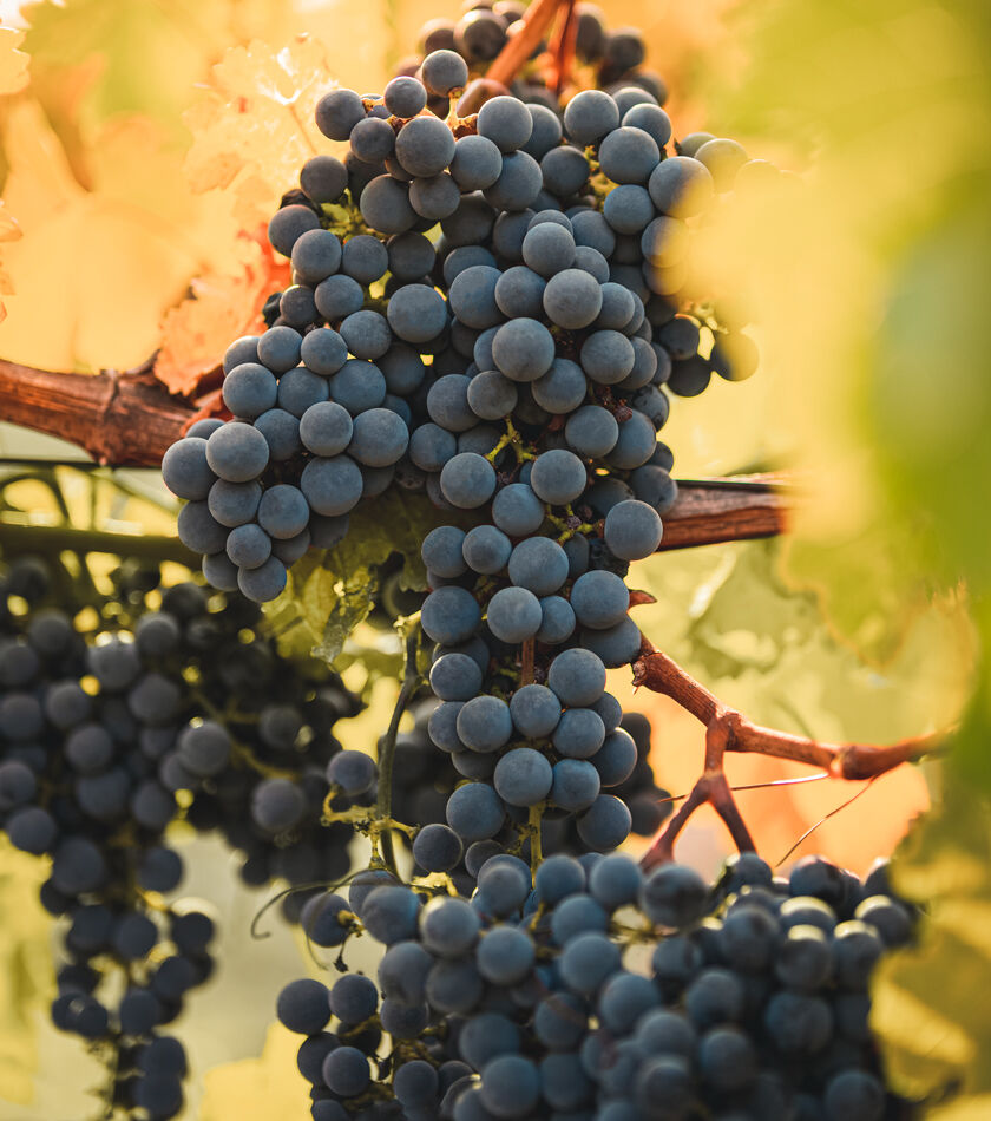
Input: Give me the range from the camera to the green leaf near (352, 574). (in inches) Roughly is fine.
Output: The depth is 16 inches.
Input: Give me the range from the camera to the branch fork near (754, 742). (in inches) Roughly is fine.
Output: The depth is 14 inches.
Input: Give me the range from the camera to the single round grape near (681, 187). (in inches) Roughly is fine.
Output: The depth is 15 inches.
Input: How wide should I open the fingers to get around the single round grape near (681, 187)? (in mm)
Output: Somewhere near 14 millimeters.
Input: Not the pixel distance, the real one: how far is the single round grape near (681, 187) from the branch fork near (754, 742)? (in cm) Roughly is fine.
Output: roughly 13 centimeters
